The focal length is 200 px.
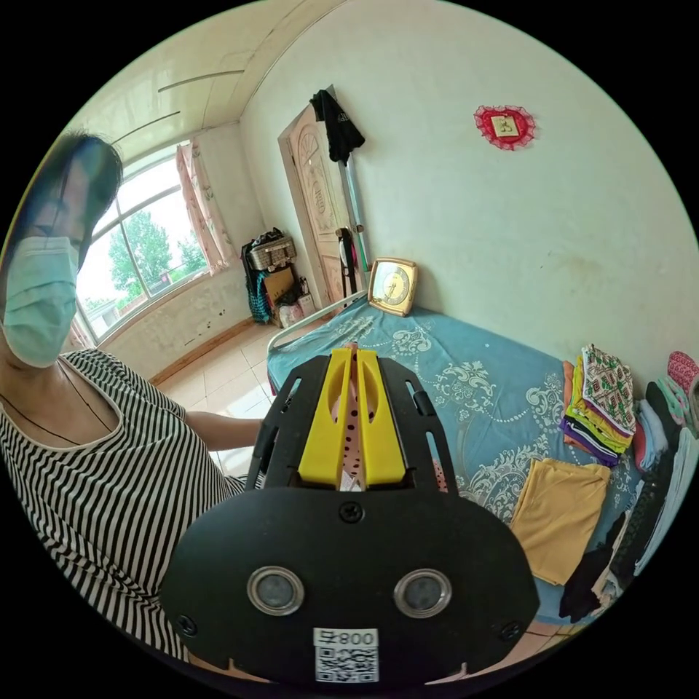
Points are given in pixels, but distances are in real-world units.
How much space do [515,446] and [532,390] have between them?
0.30 meters

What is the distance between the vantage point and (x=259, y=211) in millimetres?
2439

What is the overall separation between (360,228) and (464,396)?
1346 mm

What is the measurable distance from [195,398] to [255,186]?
3.05 metres

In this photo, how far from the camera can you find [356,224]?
134.4 centimetres

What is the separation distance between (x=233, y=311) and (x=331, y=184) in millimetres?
2539

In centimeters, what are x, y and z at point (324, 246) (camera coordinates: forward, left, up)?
(191.4, 28.3, 111.4)

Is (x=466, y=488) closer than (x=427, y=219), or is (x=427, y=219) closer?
(x=466, y=488)

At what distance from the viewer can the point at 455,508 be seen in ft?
0.14

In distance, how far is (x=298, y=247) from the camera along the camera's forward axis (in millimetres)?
2223

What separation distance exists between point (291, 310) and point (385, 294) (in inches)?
61.63

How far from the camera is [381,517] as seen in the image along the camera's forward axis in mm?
43

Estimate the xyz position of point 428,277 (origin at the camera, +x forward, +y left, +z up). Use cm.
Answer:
(118.0, -48.2, 48.7)

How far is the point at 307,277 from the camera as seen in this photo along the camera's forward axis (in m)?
2.45

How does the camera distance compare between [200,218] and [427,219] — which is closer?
[427,219]

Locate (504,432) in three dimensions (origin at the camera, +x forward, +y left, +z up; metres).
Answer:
(0.581, -0.546, -0.275)

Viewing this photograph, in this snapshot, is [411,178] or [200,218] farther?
[200,218]

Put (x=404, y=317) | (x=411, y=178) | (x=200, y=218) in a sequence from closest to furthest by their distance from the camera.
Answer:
1. (x=411, y=178)
2. (x=404, y=317)
3. (x=200, y=218)

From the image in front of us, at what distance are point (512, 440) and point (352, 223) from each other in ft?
5.19

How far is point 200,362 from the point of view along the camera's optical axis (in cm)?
271.2

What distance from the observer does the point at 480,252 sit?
0.83 metres

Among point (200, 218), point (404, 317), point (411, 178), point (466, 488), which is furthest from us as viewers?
point (200, 218)

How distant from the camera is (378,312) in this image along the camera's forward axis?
1403mm
